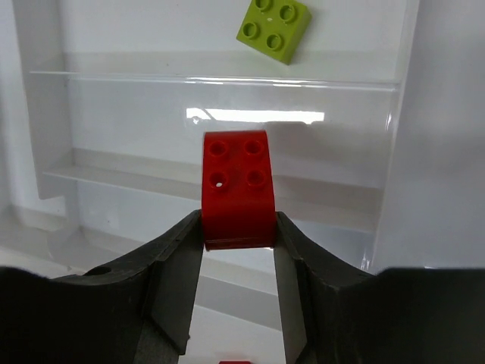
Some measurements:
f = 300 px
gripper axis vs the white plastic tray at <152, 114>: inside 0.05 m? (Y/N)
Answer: N
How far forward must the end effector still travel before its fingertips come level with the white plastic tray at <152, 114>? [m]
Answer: roughly 0.106 m
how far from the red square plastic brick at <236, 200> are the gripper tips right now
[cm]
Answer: roughly 1.6 cm
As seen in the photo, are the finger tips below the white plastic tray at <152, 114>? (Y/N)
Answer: Y
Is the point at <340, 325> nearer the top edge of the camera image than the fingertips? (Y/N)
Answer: N
